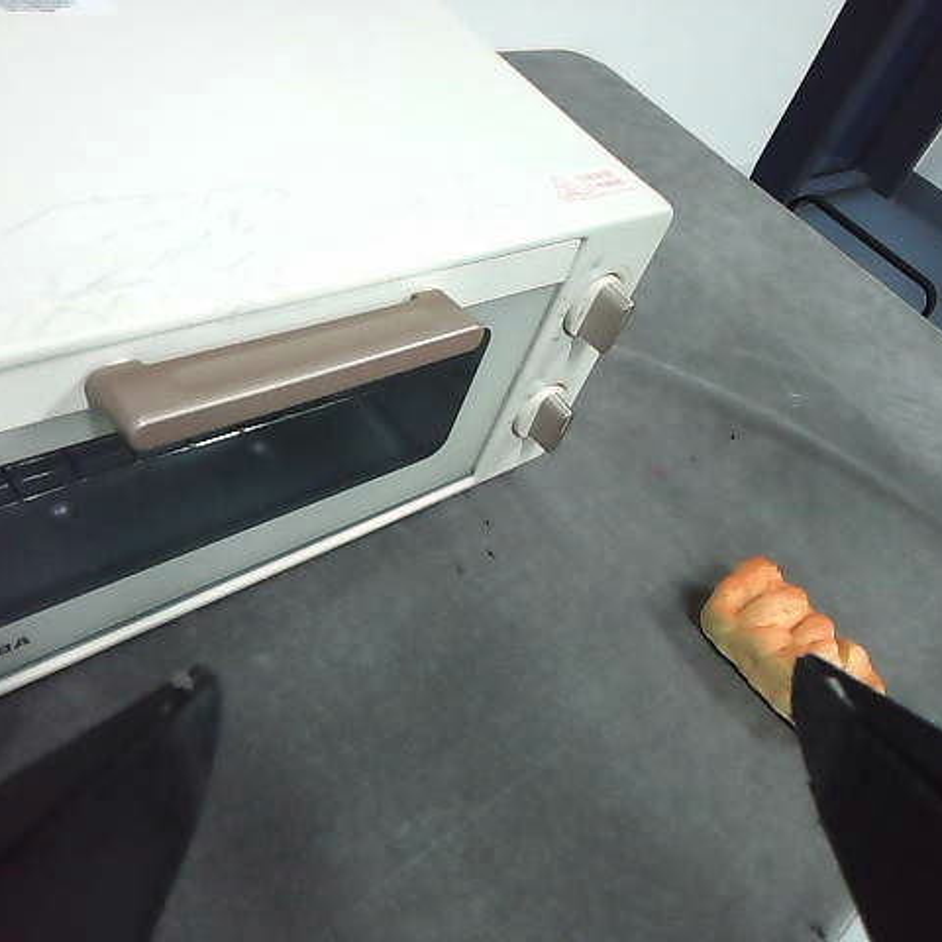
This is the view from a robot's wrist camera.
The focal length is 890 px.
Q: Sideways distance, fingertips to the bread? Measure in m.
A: 0.152 to the right
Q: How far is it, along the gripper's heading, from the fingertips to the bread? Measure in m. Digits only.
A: 0.326
